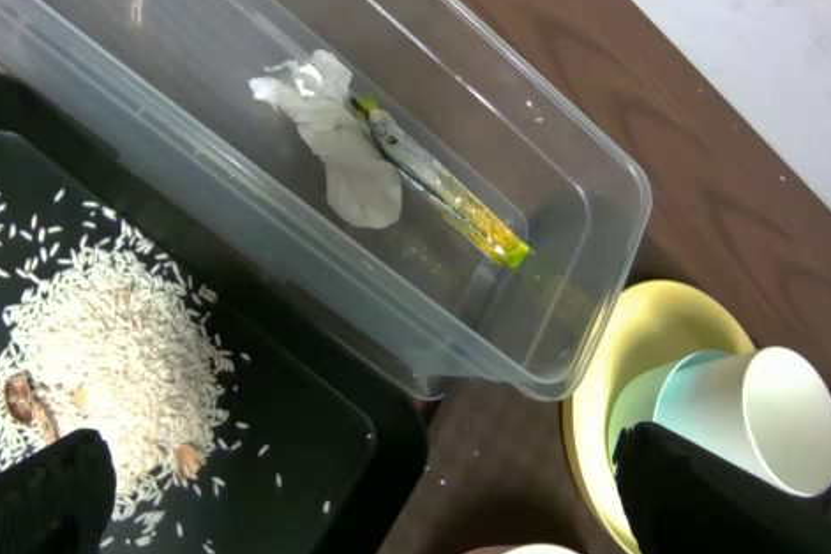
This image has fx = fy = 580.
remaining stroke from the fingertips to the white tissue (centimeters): 22
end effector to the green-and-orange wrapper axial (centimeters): 22
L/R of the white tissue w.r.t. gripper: left
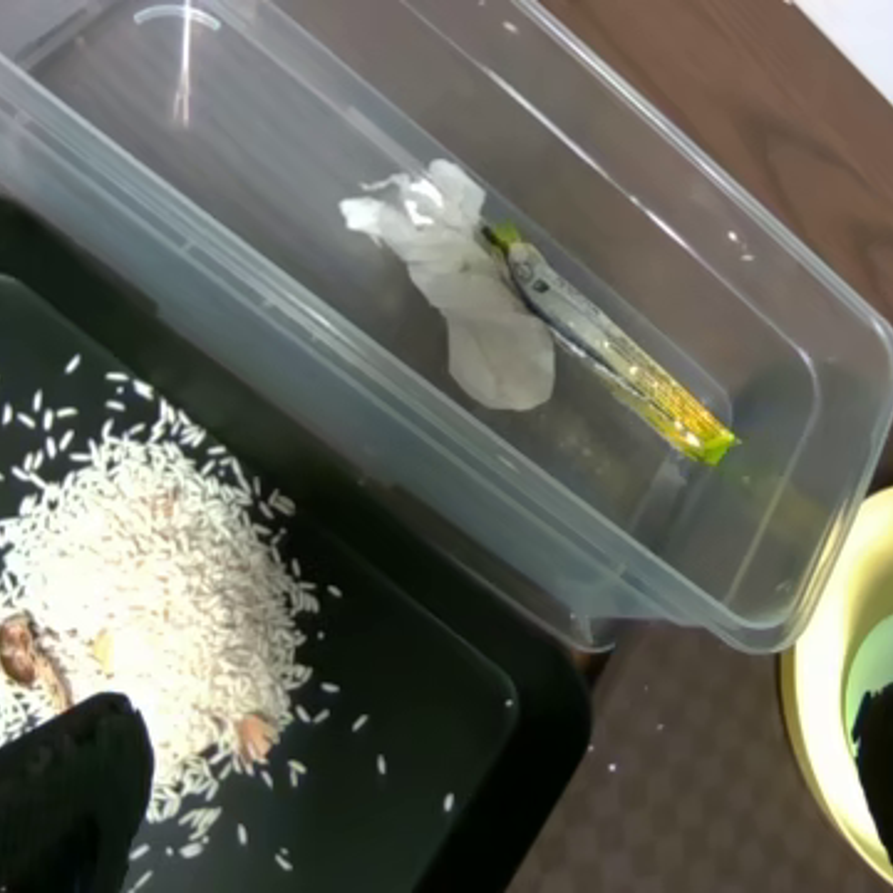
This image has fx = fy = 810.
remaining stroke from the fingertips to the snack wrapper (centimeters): 22
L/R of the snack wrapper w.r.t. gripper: right
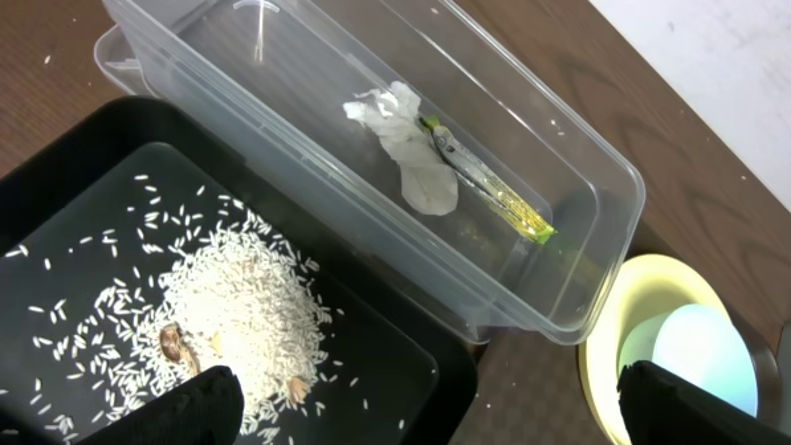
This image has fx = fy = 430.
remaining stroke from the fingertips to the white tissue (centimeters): 22
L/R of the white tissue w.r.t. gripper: left
